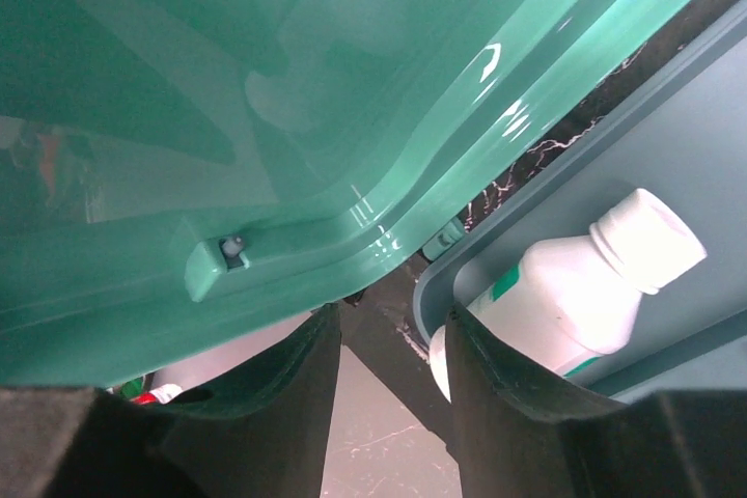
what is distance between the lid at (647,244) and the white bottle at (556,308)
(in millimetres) 33 millimetres
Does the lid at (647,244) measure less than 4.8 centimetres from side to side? Yes
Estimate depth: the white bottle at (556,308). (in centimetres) 14.6 centimetres
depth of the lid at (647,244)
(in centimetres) 13.3 centimetres
